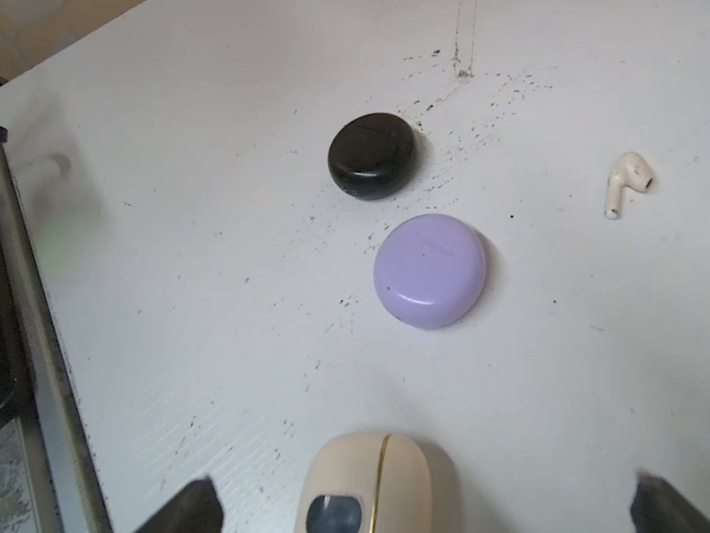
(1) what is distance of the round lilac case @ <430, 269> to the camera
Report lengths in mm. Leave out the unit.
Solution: 191
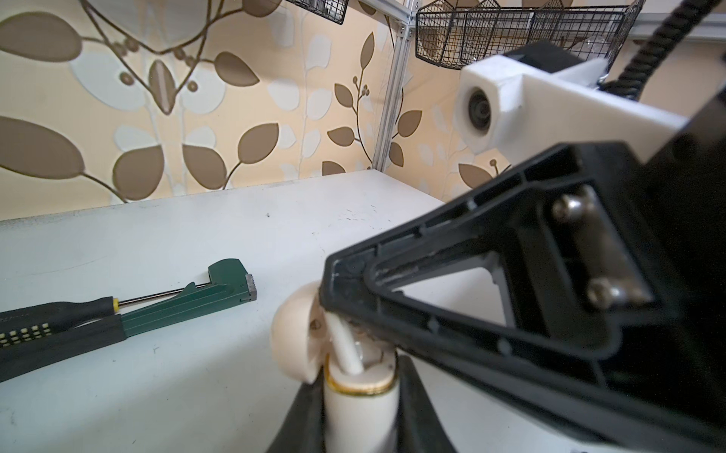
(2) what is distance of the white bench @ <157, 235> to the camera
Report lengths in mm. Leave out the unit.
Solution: 365
